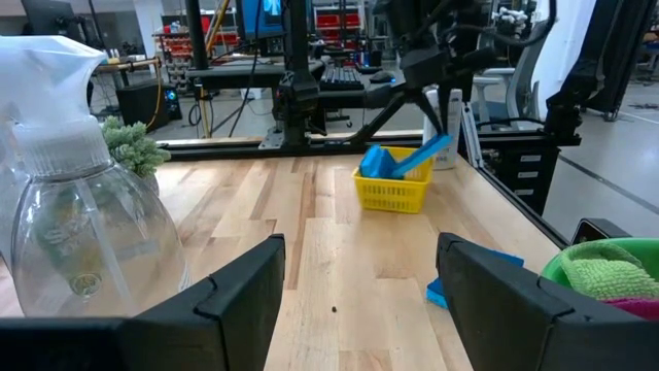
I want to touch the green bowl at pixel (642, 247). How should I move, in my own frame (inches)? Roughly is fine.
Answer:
right: 7, down: 2 and forward: 3
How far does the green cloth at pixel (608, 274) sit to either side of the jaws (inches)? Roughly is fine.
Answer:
right: 4
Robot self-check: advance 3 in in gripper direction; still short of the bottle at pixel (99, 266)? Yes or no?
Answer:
no
